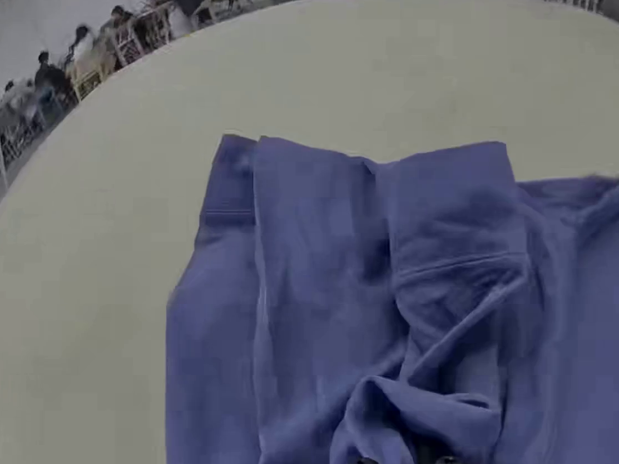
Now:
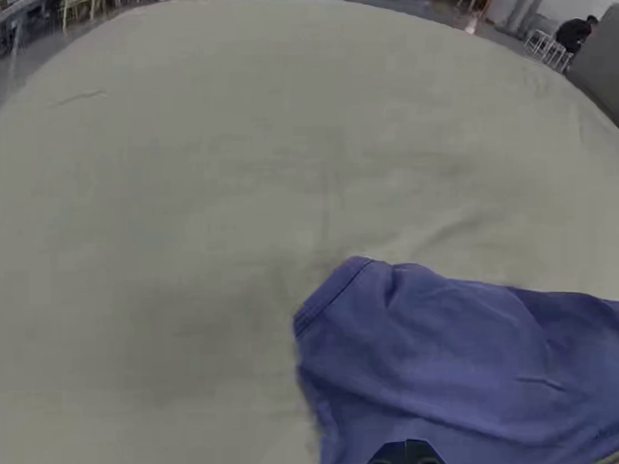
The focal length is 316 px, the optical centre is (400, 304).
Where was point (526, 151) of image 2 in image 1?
[591, 111]
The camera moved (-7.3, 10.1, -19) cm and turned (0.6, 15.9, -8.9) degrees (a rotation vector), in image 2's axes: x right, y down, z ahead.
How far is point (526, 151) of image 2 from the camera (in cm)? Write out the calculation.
Match in image 1: (591, 111)
Lens distortion: too large to triangulate
Estimated depth: about 49.9 cm
